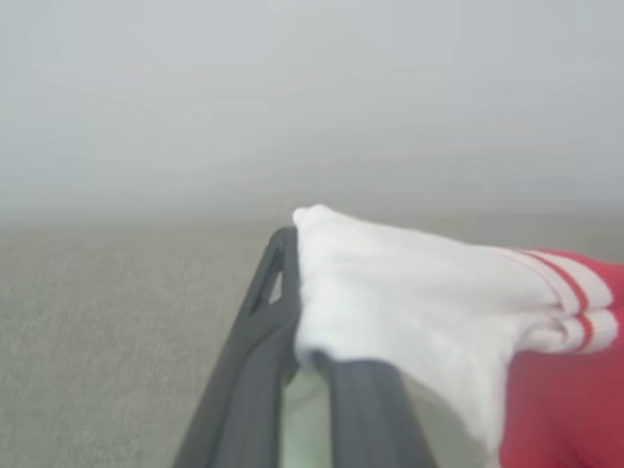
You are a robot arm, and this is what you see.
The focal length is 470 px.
* **depth reading for the spot at (360,352):** 7.2 centimetres
* **measured depth of the spot at (543,103):** 58.4 centimetres
* **the spot at (299,21) z distance from camera:** 49.0 centimetres
* **the spot at (314,137) z-depth:** 57.3 centimetres
* **the spot at (362,325) or the spot at (538,42) in front:** the spot at (362,325)
* **d(the spot at (543,103), the spot at (345,278)):** 60.6 centimetres
* **range the spot at (538,42) to the spot at (362,325):** 58.2 centimetres
